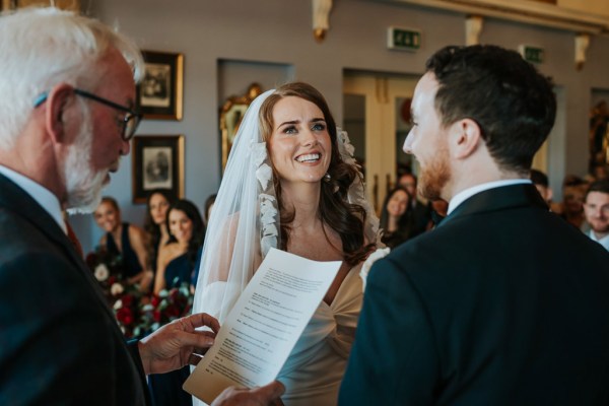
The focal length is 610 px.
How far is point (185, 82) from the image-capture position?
632cm

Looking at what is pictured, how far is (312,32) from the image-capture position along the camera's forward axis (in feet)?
23.7

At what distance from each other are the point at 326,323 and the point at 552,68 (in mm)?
8896

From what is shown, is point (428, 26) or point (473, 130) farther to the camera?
point (428, 26)

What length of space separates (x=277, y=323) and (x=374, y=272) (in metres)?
0.55

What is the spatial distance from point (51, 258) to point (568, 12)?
9.86 meters

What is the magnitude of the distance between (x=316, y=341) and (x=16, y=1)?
4496mm

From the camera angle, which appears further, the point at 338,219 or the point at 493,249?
the point at 338,219

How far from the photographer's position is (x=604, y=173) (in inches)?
385

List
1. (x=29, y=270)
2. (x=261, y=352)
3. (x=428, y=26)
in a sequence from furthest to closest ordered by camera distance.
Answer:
1. (x=428, y=26)
2. (x=261, y=352)
3. (x=29, y=270)

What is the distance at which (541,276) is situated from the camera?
127 cm

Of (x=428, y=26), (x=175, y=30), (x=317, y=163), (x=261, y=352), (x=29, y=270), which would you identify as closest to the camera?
(x=29, y=270)

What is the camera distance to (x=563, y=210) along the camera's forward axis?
7.14 meters

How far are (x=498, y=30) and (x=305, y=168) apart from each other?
299 inches

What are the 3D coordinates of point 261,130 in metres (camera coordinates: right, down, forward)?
(-0.19, -0.32, 2.69)

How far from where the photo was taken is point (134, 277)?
18.5 feet

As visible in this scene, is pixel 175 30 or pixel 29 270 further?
pixel 175 30

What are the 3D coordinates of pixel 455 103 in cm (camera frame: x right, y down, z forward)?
(33, -22, 134)

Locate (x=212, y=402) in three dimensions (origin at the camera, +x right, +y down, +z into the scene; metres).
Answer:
(-0.25, 0.54, 1.66)

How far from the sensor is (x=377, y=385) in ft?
4.11

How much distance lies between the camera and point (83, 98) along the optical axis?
4.23 feet

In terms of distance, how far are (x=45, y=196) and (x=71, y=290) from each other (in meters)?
0.23

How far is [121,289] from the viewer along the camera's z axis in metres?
4.43
